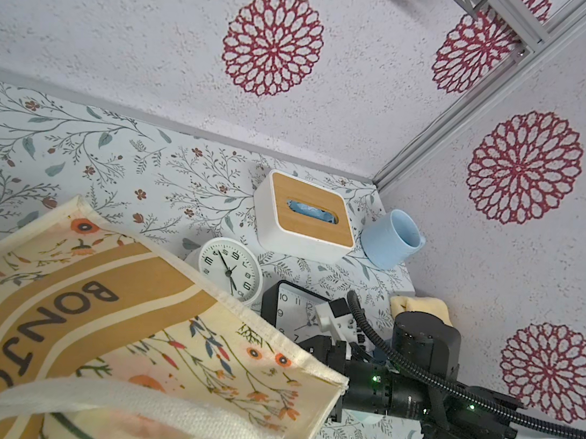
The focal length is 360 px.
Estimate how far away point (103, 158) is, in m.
0.509
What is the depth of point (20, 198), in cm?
42.5
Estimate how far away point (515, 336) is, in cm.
73.0
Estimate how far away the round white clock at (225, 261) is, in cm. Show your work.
Actual span: about 11.1 cm
Edges: (203, 244), (261, 289)
Apparent span = sqrt((261 - 203)^2 + (289 - 244)^2) = 73 px
Depth = focal length * actual span / apparent span = 360 * 11.1 / 73 = 54.7 cm
